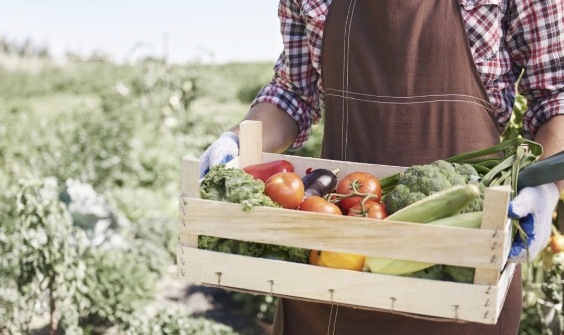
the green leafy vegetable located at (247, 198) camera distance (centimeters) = 138.5
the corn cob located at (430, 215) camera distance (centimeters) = 135.5
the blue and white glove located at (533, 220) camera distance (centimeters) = 137.4
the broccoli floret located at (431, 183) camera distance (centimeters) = 141.6
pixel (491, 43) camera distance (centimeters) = 161.4
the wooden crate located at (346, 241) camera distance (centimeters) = 133.1
